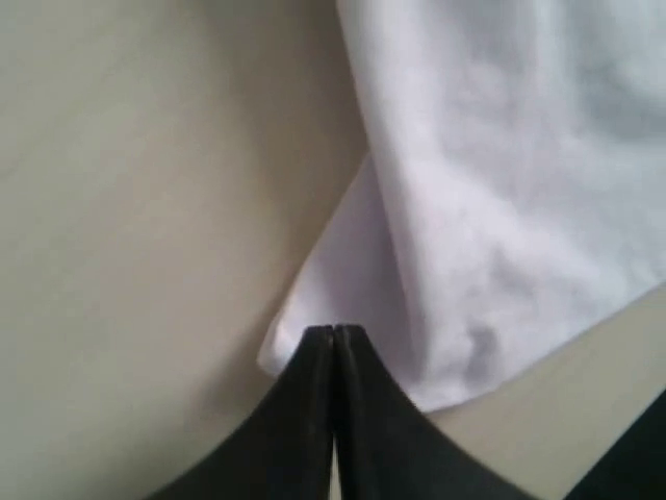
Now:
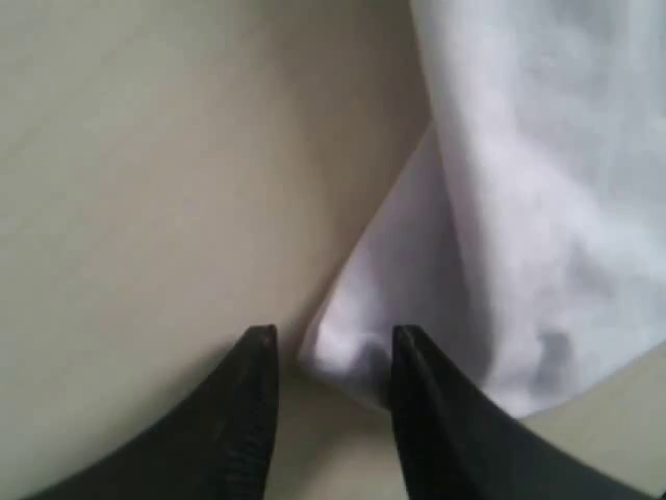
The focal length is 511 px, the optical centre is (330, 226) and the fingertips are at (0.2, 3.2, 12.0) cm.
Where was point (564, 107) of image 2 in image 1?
[484, 130]
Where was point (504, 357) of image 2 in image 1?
[438, 352]
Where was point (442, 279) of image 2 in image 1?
[385, 284]
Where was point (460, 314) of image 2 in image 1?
[400, 314]
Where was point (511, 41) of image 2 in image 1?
[435, 73]
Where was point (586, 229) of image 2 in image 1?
[507, 237]
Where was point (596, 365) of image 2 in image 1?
[520, 356]
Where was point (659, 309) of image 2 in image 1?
[575, 305]
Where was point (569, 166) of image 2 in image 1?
[491, 182]
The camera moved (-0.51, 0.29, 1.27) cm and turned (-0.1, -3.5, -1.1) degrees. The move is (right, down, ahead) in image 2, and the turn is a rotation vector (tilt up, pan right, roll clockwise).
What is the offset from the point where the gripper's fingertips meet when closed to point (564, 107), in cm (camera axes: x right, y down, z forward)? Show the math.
In image 1: (484, 130)
Lens distortion: small
With the camera's turn undone = (484, 130) rotated by (0.1, 3.5, 1.1) degrees = (521, 130)
Parallax in x = 521 − 564 = -43 px
Pixels from centre = 521 − 330 = 191 px
Depth = (focal length × move right − pixels from centre × move ahead) / parallax = (511 × (-0.51) − 191 × 1.27) / (-43) = (-260.61 − 242.57) / (-43) = -503.18 / (-43) = 11.7 cm
Right of the camera = (x − centre x) × depth / focal length = (564 − 330) × 11.7 / 511 = 5.4 cm
Down from the camera = (y − centre y) × depth / focal length = (107 − 226) × 11.7 / 511 = -2.7 cm
From the fingertips = (right, down, depth) − fingertips = (5.4, -2.7, 11.7) − (0.2, 3.2, 12.0) = (5.2, -5.9, -0.3) cm
Would the fingertips close on that exact spot? no
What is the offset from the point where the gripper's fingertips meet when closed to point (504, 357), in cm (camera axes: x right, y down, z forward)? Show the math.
In image 1: (438, 352)
Lens distortion: small
With the camera's turn undone = (438, 352) rotated by (0.1, 3.5, 1.1) degrees = (469, 355)
Parallax in x = 469 − 504 = -35 px
Pixels from centre = 469 − 330 = 139 px
Depth = (focal length × move right − pixels from centre × move ahead) / parallax = (511 × (-0.51) − 139 × 1.27) / (-35) = (-260.61 − 176.53) / (-35) = -437.14 / (-35) = 12.5 cm
Right of the camera = (x − centre x) × depth / focal length = (504 − 330) × 12.5 / 511 = 4.3 cm
Down from the camera = (y − centre y) × depth / focal length = (357 − 226) × 12.5 / 511 = 3.2 cm
From the fingertips = (right, down, depth) − fingertips = (4.3, 3.2, 12.5) − (0.2, 3.2, 12.0) = (4.1, 0.0, 0.5) cm
Would the fingertips close on that exact spot? maybe
